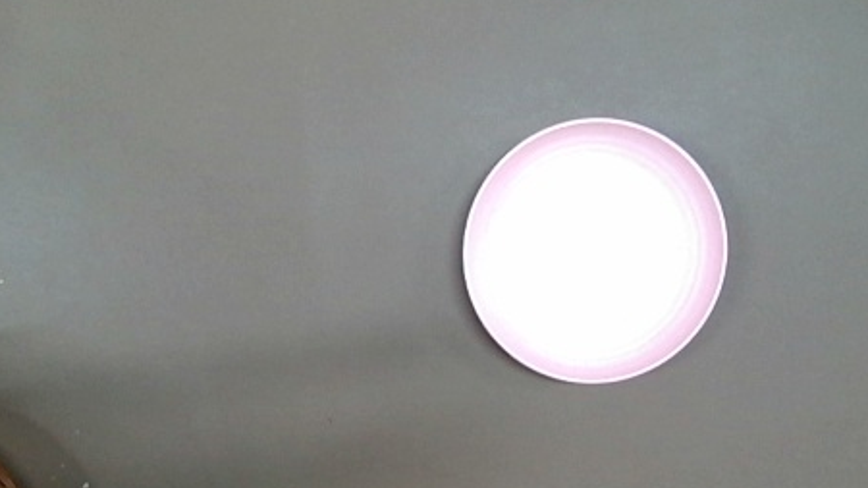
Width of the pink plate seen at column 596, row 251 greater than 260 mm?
No.
